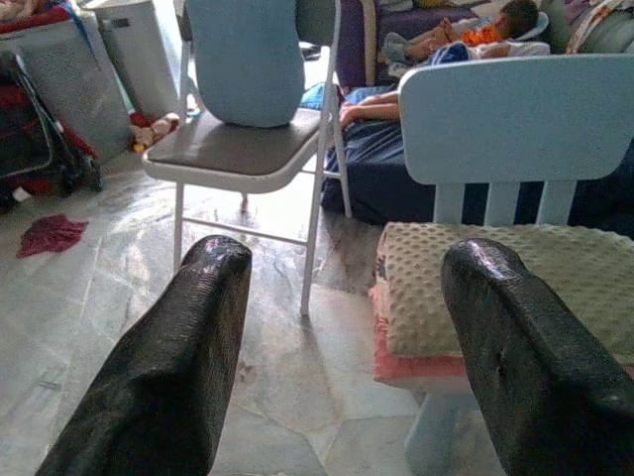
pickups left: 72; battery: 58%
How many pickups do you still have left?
I have 72 pickups left.

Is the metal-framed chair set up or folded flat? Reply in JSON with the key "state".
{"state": "set up"}

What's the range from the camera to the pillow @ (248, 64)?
about 905 mm

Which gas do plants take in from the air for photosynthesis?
Carbon dioxide

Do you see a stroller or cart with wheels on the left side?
Yes, there is a dark wheeled frame on the left.

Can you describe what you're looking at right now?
I see a living space with a shiny stone-like floor, two chairs with soft items on them, and people lying down in the background, with my two dark gripper fingers in front.

